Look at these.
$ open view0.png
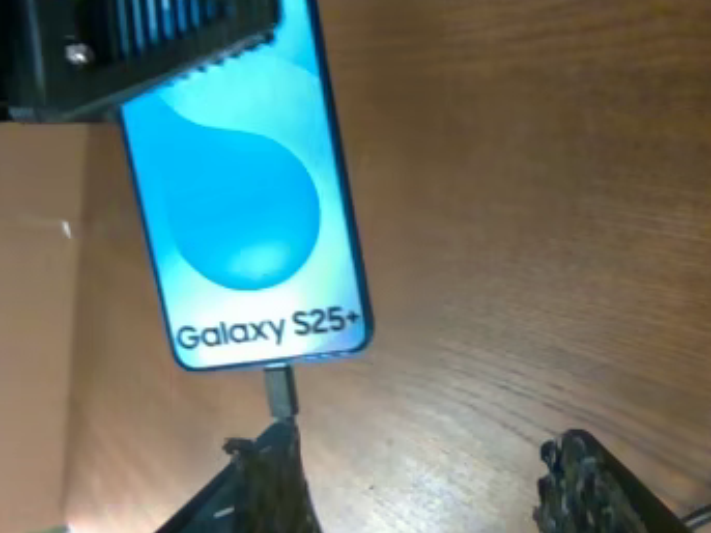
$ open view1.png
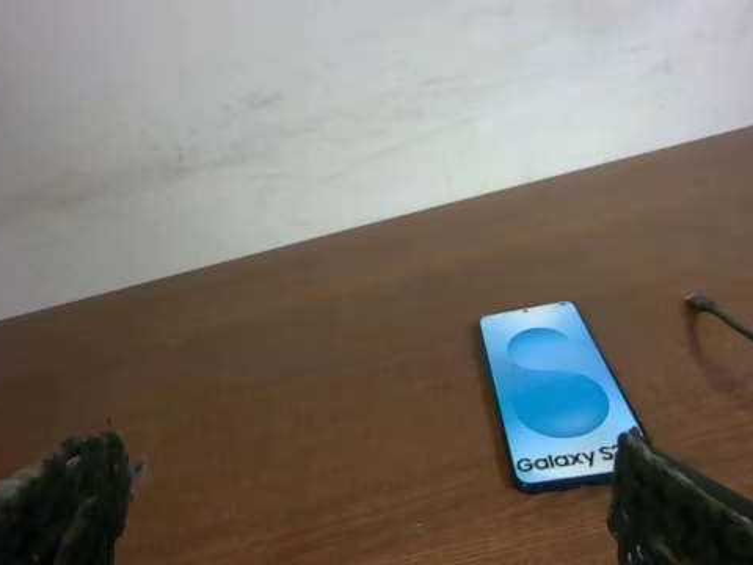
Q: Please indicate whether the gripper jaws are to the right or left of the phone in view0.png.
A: right
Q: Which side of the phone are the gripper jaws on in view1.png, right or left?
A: left
